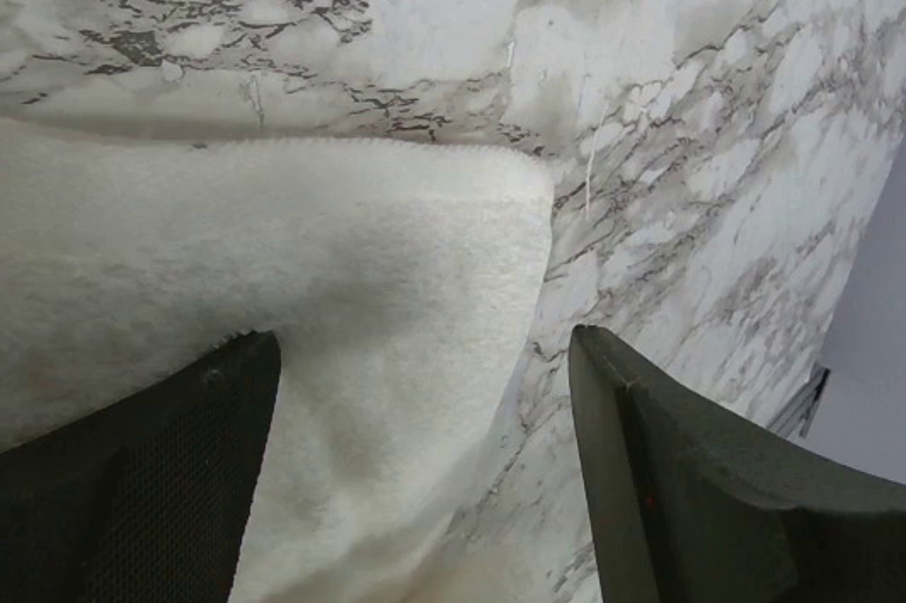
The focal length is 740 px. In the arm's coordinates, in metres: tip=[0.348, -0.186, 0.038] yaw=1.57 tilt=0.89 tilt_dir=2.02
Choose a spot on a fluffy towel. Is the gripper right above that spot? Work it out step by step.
Fluffy towel: at (91, 252)
Where the gripper would land: (372, 313)
Offset right in the image ≈ -0.051 m
Offset up in the image ≈ 0.037 m
Image right, in the arm's axes = (cos(yaw), sin(yaw)) = (cos(1.57), sin(1.57)) = (0.001, 1.000)
Image up, in the arm's axes = (-sin(yaw), cos(yaw)) = (-1.000, 0.001)
Move = offset right × image right + offset up × image up = -0.051 × (0.001, 1.000) + 0.037 × (-1.000, 0.001) = (-0.037, -0.051) m
Goal = tip + move = (0.348, -0.186) + (-0.037, -0.051) = (0.311, -0.237) m
Distance to move = √((-0.037)² + (-0.051)²) = 0.063 m
Lined up (within 0.02 m)? 0.063 ≥ 0.02, so no
